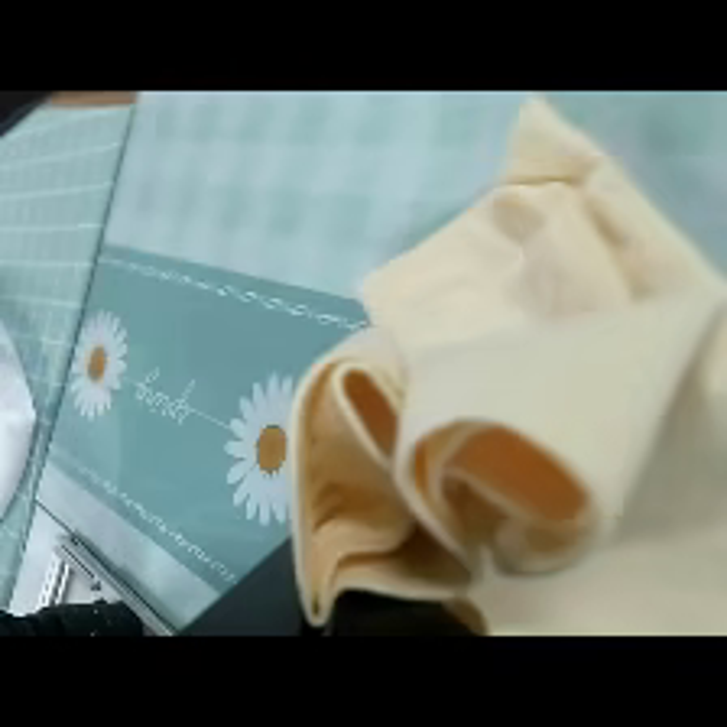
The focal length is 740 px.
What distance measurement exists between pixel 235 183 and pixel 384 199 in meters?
0.192

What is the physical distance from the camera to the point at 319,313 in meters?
0.583

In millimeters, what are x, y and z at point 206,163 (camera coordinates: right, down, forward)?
(-107, -234, 724)

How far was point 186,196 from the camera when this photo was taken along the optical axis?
0.740 meters

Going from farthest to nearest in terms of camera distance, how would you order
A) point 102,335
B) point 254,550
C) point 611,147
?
point 102,335, point 254,550, point 611,147

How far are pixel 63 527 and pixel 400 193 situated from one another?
0.519m

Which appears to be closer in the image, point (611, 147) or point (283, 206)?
point (611, 147)

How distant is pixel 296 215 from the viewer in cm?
61.6

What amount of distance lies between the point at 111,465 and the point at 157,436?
82mm

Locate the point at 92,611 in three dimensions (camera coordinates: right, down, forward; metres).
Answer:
(-0.198, 0.185, 0.661)

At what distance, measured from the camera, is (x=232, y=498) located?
626mm

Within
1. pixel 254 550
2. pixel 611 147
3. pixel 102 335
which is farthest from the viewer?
pixel 102 335

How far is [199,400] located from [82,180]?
1.296 ft

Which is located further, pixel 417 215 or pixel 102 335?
pixel 102 335

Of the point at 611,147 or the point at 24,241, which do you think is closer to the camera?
the point at 611,147

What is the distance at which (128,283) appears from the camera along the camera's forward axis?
79.6 centimetres

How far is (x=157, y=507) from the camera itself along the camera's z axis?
69.9 cm

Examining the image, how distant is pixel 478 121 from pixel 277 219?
0.650ft

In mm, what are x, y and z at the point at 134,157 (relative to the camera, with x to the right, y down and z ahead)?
(-201, -274, 825)

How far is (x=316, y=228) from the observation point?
598 millimetres

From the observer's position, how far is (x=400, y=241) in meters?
0.533

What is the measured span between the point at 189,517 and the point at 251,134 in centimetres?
35.1

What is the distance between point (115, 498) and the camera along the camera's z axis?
75.3cm
